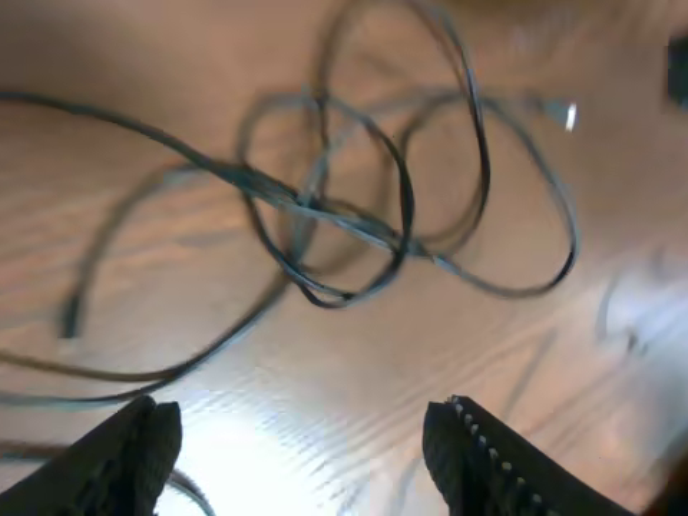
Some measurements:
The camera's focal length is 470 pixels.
deeper object, the spot at pixel (218, 445) vs the spot at pixel (599, 109) - The spot at pixel (599, 109)
Euclidean distance the spot at pixel (218, 445) to the spot at pixel (63, 389) - 9.4 centimeters
distance the spot at pixel (455, 142) to the spot at pixel (414, 208) - 6.8 centimeters
distance between the spot at pixel (599, 109) and the spot at pixel (164, 164) - 40.4 centimeters
the spot at pixel (63, 389) distance from lens - 24.0 centimeters
the spot at pixel (529, 188) camera depth - 41.0 centimeters
the spot at pixel (414, 208) or the spot at pixel (164, 164) in front - The spot at pixel (164, 164)
